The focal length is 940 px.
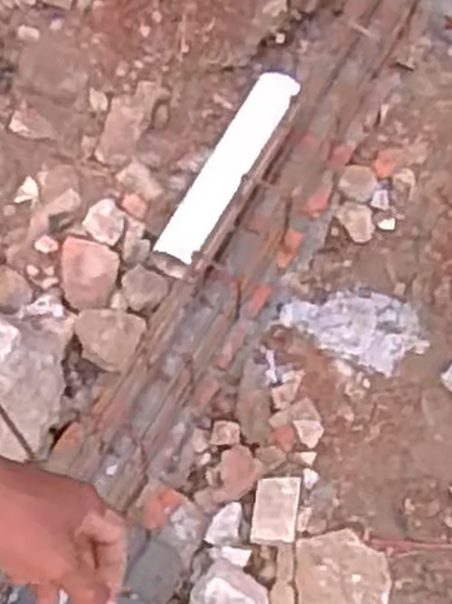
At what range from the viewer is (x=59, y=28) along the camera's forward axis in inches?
61.81

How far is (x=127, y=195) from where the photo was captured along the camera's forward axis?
1591 mm

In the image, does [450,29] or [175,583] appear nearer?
[175,583]

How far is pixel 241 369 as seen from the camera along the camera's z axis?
1.58 metres

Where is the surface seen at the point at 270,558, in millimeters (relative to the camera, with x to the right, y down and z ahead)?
(68, 396, 1441)

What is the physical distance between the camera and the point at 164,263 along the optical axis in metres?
1.56

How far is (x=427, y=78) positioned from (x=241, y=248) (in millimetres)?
473

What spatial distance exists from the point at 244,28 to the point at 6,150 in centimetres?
45.8

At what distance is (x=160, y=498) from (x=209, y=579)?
0.500ft

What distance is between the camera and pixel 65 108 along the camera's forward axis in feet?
5.17

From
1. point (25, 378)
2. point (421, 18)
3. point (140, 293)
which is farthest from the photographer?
point (421, 18)

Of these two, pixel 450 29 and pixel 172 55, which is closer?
pixel 172 55

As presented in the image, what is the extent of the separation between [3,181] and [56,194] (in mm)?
89

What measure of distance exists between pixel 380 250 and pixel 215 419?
1.344ft

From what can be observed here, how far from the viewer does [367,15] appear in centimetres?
172.5

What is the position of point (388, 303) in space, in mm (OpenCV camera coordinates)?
(271, 3, 1580)

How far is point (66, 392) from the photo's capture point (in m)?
1.51

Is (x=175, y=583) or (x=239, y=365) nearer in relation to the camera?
(x=175, y=583)

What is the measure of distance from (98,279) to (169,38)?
1.407 ft

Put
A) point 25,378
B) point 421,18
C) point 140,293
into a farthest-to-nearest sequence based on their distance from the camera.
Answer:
1. point 421,18
2. point 140,293
3. point 25,378

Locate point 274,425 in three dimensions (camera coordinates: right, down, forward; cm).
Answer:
(7.8, 20.2, 152.8)

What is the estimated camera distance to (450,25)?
5.906 feet

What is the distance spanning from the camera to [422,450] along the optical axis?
1456 mm
